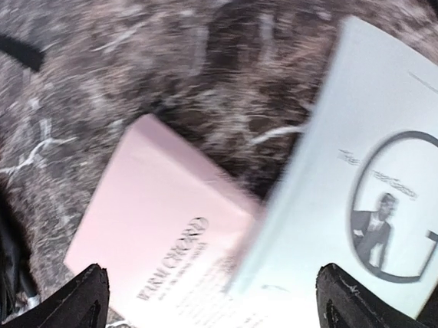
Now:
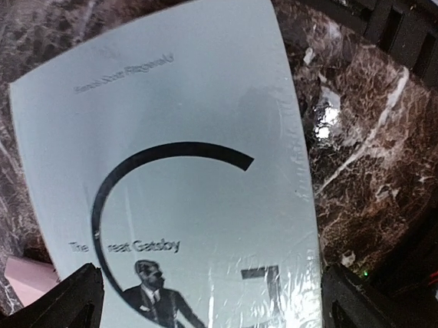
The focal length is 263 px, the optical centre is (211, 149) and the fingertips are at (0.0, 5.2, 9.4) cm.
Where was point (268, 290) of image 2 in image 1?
[429, 253]
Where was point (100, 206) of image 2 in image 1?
[390, 141]
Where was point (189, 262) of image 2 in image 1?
[411, 212]
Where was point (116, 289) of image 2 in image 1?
[349, 206]
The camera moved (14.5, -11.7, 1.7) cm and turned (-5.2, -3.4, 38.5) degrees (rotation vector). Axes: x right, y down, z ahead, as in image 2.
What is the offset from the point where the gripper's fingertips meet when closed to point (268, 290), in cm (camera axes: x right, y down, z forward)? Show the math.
In image 1: (429, 253)
Lens distortion: too large to triangulate
Estimated depth ≈ 10.6 cm
Right of the camera ≈ 2.6 cm
Down from the camera ≈ 6.4 cm
From the fingertips = (right, down, depth) - fingertips = (2.6, 6.4, 10.6) - (0.0, 5.2, 9.4) = (2.6, 1.2, 1.2) cm
Between the fingers? maybe
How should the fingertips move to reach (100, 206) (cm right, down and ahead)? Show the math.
In image 1: (390, 141)
Lens distortion: too large to triangulate
Estimated depth ≈ 11.6 cm
Right of the camera ≈ -5.3 cm
Down from the camera ≈ 2.7 cm
From the fingertips = (right, down, depth) - fingertips = (-5.3, 2.7, 11.6) - (0.0, 5.2, 9.4) = (-5.3, -2.5, 2.2) cm
Between the fingers? no
